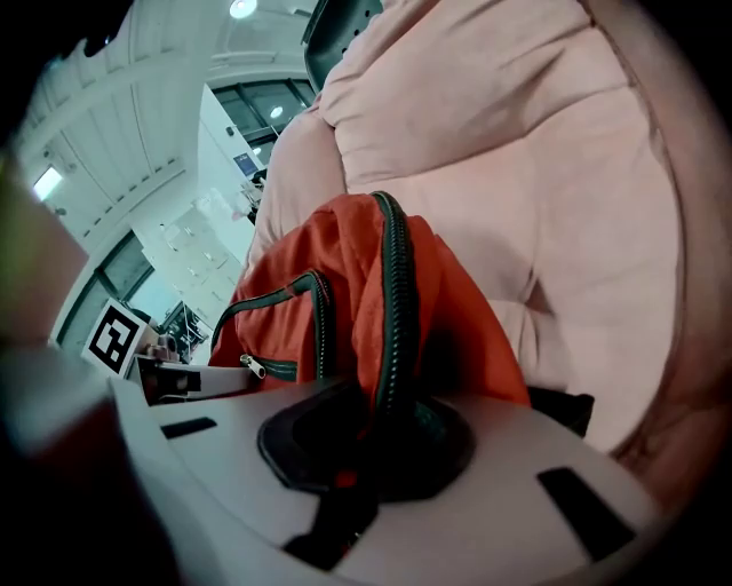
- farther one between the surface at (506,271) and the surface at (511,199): The surface at (506,271).
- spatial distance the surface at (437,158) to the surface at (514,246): 12 cm.
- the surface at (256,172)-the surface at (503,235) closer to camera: The surface at (503,235).
